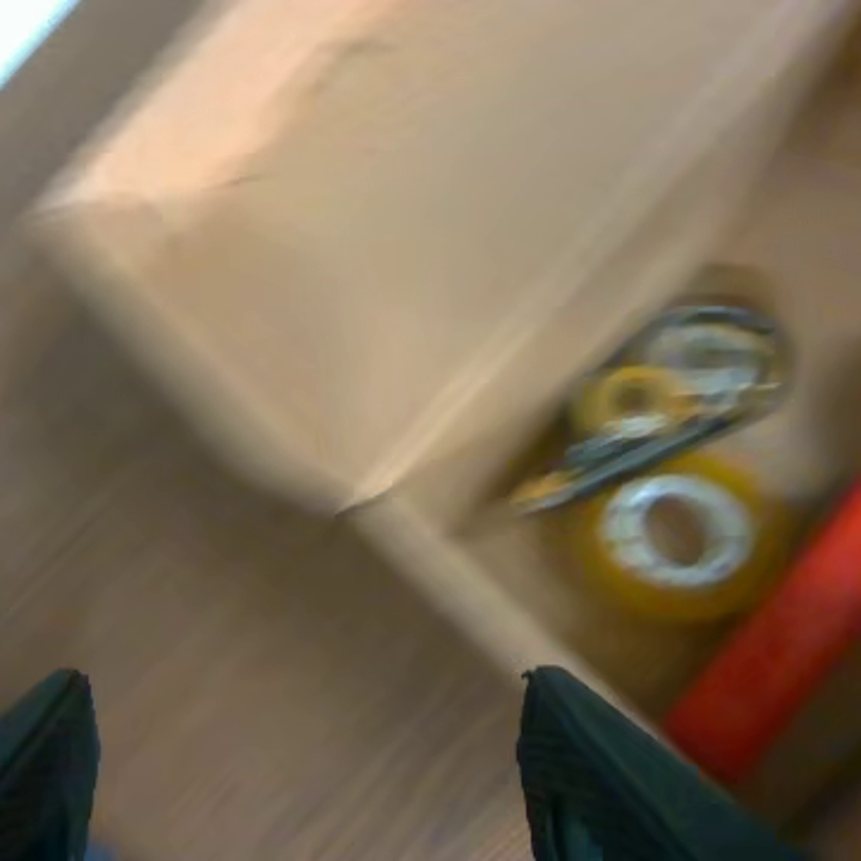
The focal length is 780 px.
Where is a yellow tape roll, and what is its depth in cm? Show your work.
Position in the image: (675, 534)
Edges: (602, 585), (770, 504)
Size in the image = sqrt((770 - 602)^2 + (585 - 504)^2) = 187 px
True size ≈ 5.6 cm
Distance from the camera = focal length * true size / size in the image = 780 * 5.6 / 187 = 23.4 cm
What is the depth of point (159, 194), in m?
0.27
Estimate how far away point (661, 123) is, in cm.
18.9
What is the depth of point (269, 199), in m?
0.25
